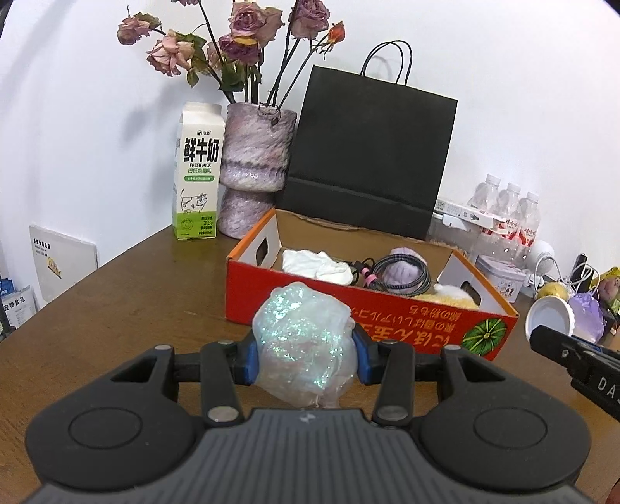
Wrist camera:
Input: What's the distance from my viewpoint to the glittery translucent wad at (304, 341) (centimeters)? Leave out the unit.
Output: 12
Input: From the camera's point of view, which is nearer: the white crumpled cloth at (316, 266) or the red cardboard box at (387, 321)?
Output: red cardboard box
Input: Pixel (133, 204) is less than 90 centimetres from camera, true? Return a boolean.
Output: True
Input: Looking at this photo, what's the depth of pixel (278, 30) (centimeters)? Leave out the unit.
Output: 46
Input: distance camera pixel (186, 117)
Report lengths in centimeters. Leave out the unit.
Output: 39
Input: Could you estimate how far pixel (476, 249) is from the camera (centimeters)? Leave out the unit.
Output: 53
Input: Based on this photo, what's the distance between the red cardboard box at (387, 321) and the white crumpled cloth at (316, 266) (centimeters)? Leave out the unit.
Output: 10
